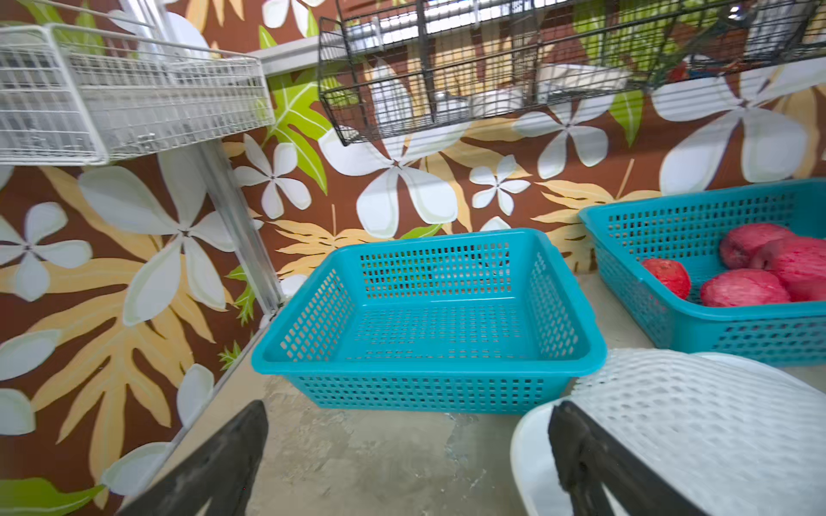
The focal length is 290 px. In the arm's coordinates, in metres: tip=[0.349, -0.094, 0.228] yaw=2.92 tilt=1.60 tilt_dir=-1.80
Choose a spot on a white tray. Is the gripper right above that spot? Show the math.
White tray: pixel (530, 450)
Where the gripper would land: below the picture
Gap right in the picture ≈ 0.074 m
Gap up in the picture ≈ 0.085 m
Picture right, in the arm's axes = (cos(yaw), sin(yaw)) = (cos(2.92), sin(2.92)) = (-0.976, 0.220)
Picture up, in the arm's axes = (-sin(yaw), cos(yaw)) = (-0.220, -0.976)
Move = gap right × picture right + gap up × picture up = 0.074 × (-0.976, 0.220) + 0.085 × (-0.220, -0.976) = (-0.091, -0.067) m
Goal = tip + move = (0.349, -0.094) + (-0.091, -0.067) = (0.258, -0.161) m
Length of the move = √((-0.091)² + (-0.067)²) = 0.113 m
Lined up (within 0.02 m)? 0.113 ≥ 0.02, so no
